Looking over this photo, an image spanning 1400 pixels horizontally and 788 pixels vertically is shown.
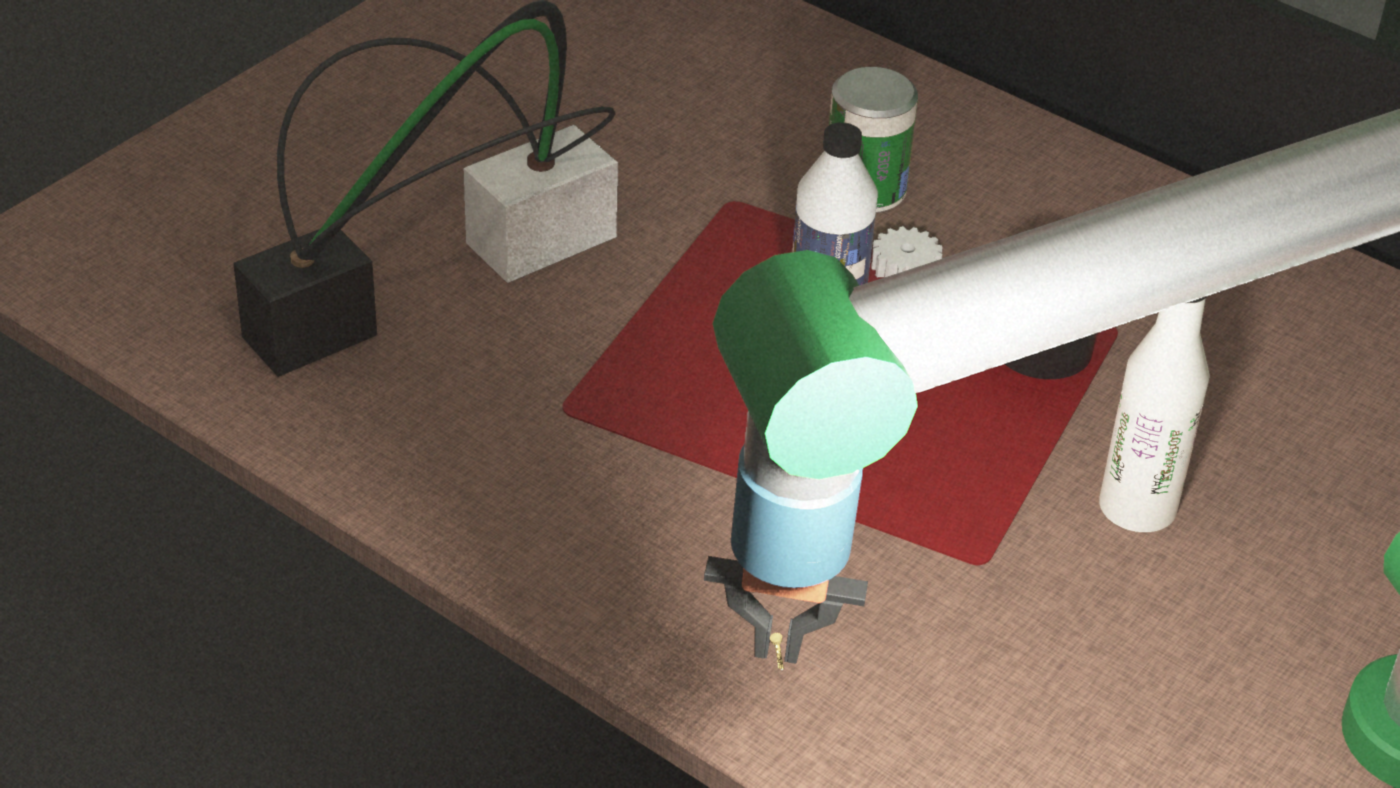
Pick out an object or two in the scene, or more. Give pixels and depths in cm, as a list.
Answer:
- gear [903,251]: 205.7 cm
- can [881,126]: 205.0 cm

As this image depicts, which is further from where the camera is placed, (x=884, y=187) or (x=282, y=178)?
(x=884, y=187)

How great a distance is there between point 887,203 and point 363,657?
94.1 centimetres

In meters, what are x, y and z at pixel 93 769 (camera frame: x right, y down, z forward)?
(-0.651, 0.403, 2.587)

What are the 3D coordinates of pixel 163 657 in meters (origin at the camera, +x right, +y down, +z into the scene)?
(-0.603, 0.296, 2.709)

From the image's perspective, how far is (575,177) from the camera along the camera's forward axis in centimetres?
200.3

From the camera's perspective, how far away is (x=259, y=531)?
2.861m

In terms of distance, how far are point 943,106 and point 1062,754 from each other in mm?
774

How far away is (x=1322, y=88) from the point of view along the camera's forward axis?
2102mm

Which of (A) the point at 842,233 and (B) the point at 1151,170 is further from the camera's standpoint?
(B) the point at 1151,170

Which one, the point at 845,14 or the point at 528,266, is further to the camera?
the point at 845,14

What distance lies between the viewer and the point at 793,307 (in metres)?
1.233

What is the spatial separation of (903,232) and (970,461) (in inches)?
10.45

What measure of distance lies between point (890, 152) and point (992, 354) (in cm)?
84.1

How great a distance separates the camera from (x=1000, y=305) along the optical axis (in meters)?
1.241

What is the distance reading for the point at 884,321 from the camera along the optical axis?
1.235 meters

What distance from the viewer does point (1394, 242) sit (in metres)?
2.139

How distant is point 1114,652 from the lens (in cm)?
174.2
